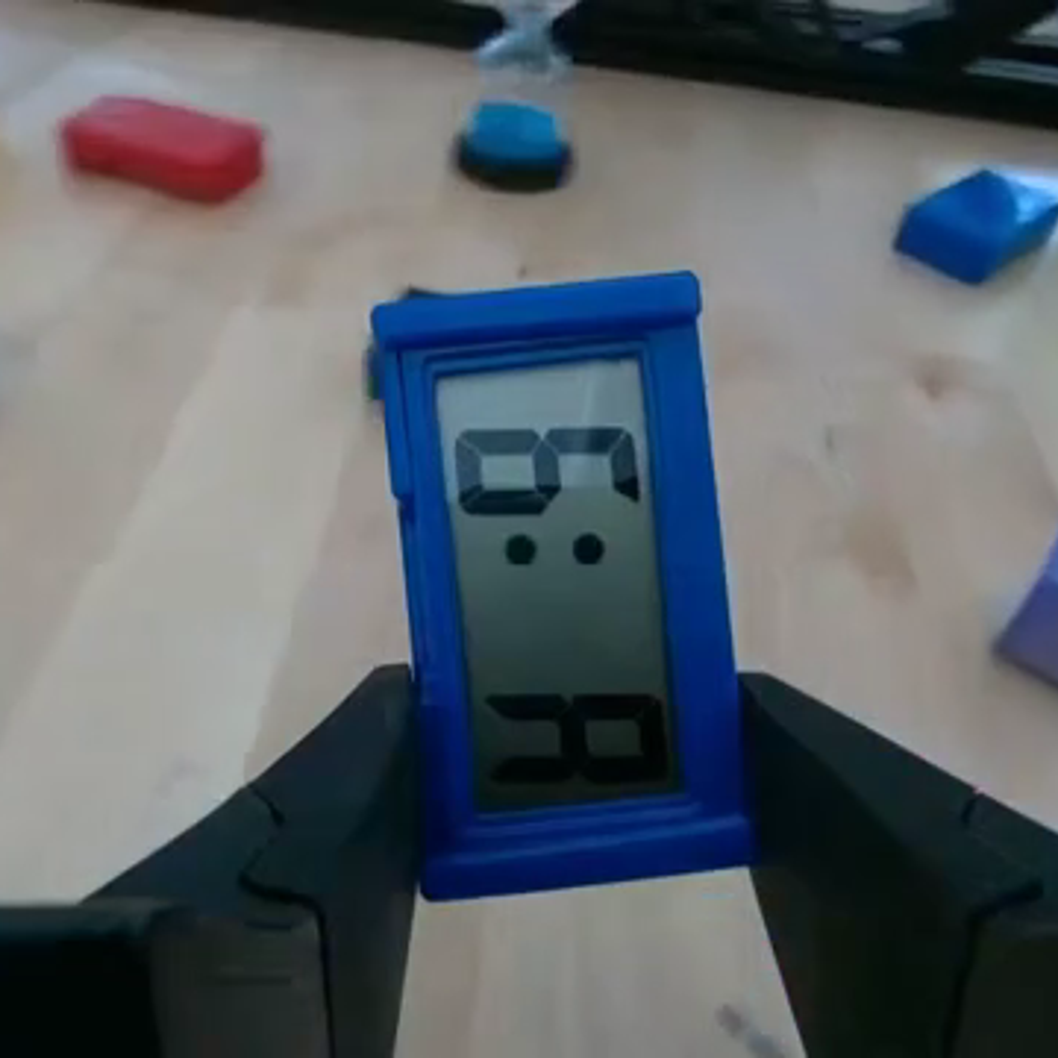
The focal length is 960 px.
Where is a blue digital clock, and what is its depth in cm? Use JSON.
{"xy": [562, 574], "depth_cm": 9.9}
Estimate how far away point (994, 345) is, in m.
0.301
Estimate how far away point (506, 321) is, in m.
0.097
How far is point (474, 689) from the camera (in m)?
0.100
